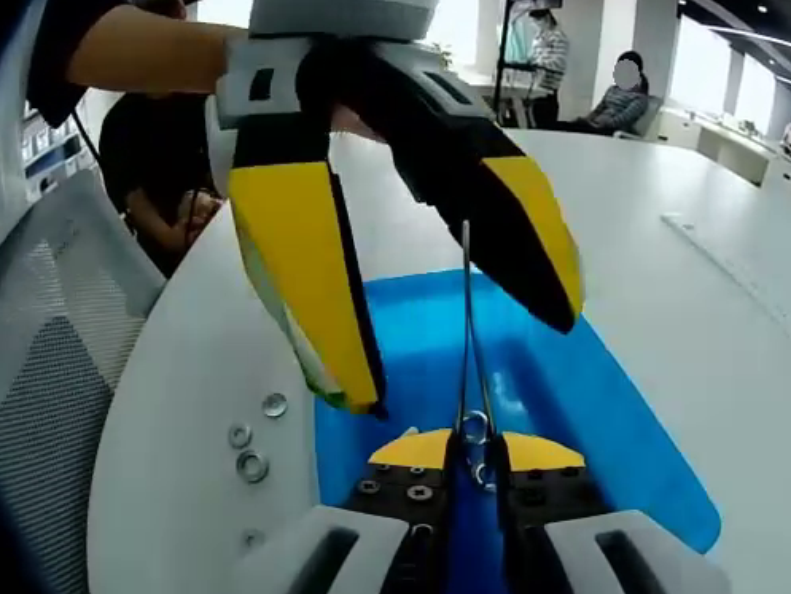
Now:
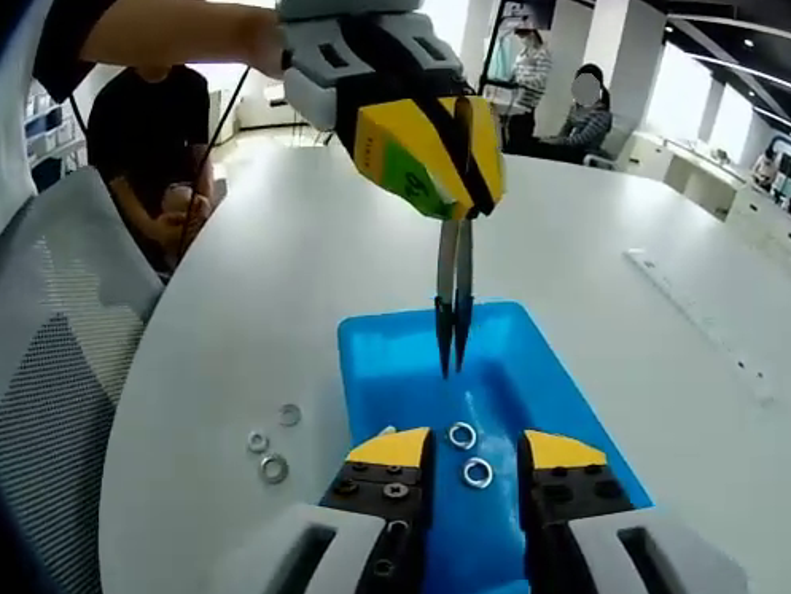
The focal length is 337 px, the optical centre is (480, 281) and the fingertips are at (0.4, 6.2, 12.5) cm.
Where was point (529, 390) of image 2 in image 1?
[558, 370]
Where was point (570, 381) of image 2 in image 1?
[609, 355]
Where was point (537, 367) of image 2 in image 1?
[570, 344]
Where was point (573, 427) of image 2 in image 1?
[612, 407]
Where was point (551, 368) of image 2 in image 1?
[588, 344]
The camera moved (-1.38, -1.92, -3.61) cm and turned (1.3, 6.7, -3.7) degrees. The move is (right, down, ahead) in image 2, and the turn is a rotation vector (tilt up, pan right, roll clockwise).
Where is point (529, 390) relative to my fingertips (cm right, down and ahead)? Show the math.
Same point in image 1: (558, 370)
Lens distortion: small
Without the rotation = (558, 370) rotated by (-1.3, -6.7, 3.7) degrees = (512, 380)
Parallax in x = 512 - 529 = -17 px
Pixels from centre = 512 - 480 = 32 px
Depth = (focal length · move right - pixels from centre · move ahead) / parallax = (337 · (-1.38) - 32 · (-3.61)) / (-17) = (-465.06 - (-115.52)) / (-17) = -349.54 / (-17) = 20.6 cm
Right of the camera ≈ 3.1 cm
Down from the camera ≈ 7.0 cm
Offset = (right, down, depth) - fingertips = (3.1, 7.0, 20.6) - (0.4, 6.2, 12.5) = (2.7, 0.8, 8.1) cm
Between the fingers? no
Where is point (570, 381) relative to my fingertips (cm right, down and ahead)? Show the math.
Same point in image 1: (609, 355)
Lens distortion: too large to triangulate
Depth ≈ 17.9 cm
Right of the camera ≈ 5.1 cm
Down from the camera ≈ 5.6 cm
Offset = (right, down, depth) - fingertips = (5.1, 5.6, 17.9) - (0.4, 6.2, 12.5) = (4.7, -0.6, 5.4) cm
Between the fingers? no
